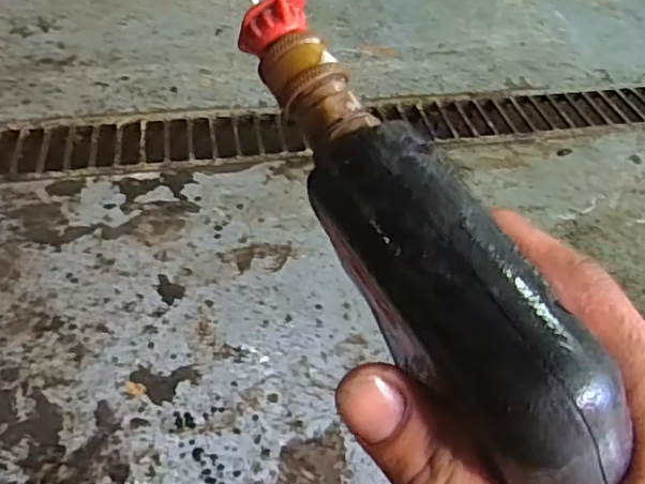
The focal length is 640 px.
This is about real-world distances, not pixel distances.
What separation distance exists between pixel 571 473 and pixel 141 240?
3.579 ft

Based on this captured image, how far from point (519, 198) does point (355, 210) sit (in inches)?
44.86

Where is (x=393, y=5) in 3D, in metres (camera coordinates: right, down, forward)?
(0.203, -0.674, 1.798)

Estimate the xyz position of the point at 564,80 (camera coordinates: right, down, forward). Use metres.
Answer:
(0.600, -0.400, 1.550)

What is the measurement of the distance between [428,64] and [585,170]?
508 mm

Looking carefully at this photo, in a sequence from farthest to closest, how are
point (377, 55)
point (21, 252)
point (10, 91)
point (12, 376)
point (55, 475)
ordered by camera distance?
point (377, 55), point (10, 91), point (21, 252), point (12, 376), point (55, 475)

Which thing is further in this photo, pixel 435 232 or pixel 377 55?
pixel 377 55

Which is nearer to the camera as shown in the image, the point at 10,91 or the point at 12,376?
the point at 12,376

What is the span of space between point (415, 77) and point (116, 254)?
2.783 ft

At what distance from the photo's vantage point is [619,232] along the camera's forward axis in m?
1.175

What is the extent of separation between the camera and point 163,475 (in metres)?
0.854

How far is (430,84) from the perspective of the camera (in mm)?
1553

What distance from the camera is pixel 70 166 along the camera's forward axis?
1.293m

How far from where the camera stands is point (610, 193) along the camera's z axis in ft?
4.105

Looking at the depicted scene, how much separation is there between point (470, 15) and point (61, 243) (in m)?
1.278

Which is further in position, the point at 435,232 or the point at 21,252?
the point at 21,252

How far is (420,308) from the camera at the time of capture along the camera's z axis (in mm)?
154

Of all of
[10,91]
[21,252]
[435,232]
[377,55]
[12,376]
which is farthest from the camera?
[377,55]

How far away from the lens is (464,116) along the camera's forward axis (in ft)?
4.878

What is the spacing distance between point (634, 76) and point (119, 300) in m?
1.355

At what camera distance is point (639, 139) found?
4.592ft

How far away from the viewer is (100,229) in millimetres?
1165

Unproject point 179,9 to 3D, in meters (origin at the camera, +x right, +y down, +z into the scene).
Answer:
(-0.400, -0.654, 1.800)
